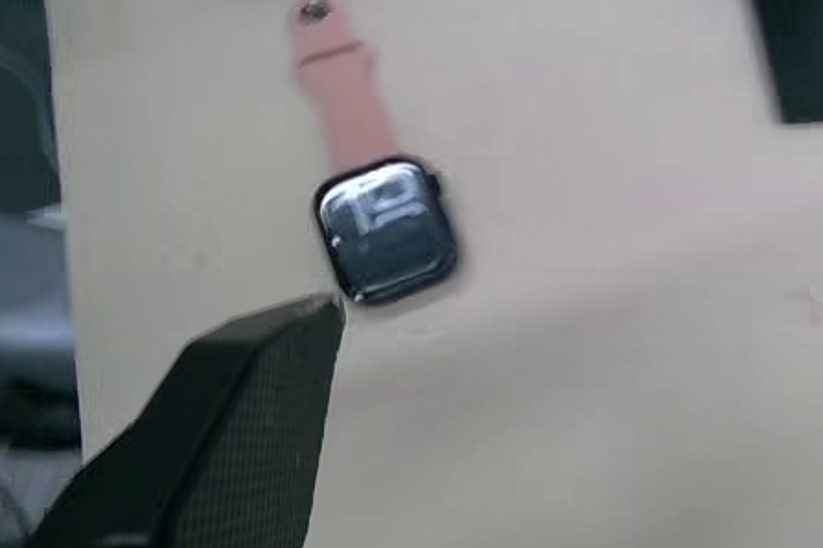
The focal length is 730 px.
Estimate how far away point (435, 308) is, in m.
0.197
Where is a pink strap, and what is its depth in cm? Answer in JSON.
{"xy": [334, 59], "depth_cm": 24.6}
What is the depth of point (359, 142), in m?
0.228
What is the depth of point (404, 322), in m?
0.195
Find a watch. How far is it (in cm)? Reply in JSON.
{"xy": [382, 219], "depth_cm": 20.2}
